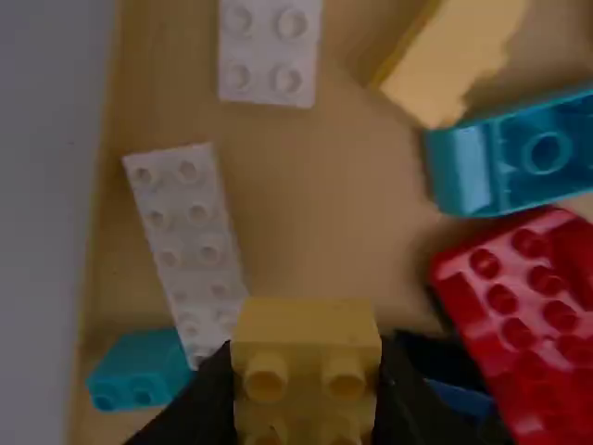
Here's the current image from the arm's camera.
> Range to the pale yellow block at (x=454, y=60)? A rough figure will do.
That's 95 mm.
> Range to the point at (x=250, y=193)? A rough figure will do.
That's 141 mm.
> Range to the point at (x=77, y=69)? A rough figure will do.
That's 131 mm.
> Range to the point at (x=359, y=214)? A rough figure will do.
That's 142 mm.
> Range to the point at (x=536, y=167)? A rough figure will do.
That's 115 mm.
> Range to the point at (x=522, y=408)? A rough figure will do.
That's 137 mm.
